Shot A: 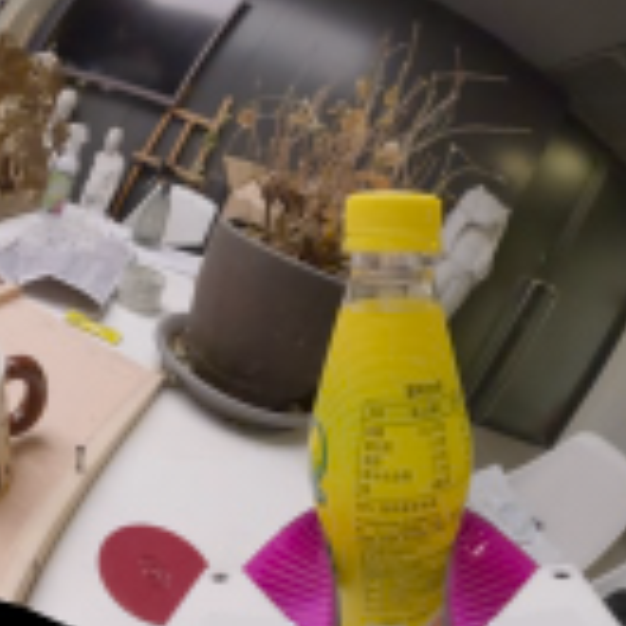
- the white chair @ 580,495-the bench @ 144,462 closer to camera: The bench.
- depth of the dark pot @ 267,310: 18 inches.
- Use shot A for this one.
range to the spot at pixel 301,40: 90 inches.
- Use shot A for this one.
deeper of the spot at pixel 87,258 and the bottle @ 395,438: The spot at pixel 87,258.
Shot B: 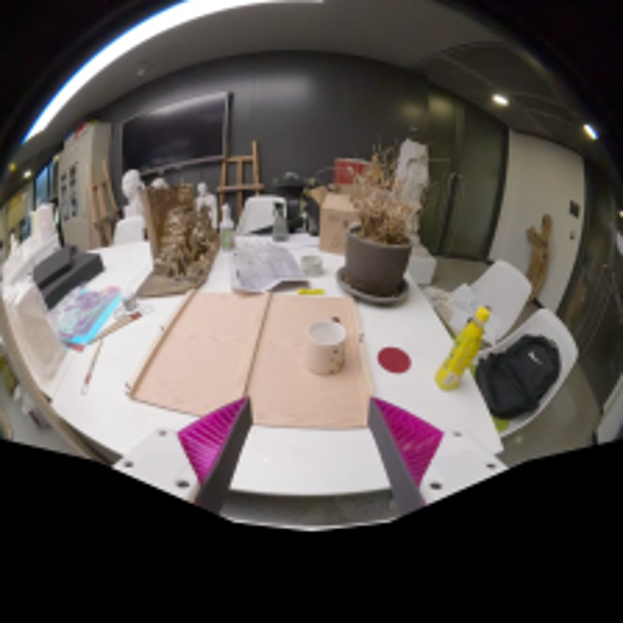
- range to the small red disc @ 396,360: 23 inches.
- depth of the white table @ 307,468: 14 inches.
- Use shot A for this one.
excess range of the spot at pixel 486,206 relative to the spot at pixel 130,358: 63 inches.
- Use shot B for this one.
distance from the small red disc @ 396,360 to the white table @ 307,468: 14 inches.
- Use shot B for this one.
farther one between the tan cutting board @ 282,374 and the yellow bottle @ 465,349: The tan cutting board.
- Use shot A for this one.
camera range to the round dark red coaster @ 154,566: 10 inches.
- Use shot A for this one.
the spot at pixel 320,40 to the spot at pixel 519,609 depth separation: 88 inches.
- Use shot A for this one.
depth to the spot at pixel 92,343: 19 inches.
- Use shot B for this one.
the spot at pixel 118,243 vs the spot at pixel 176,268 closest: The spot at pixel 176,268.
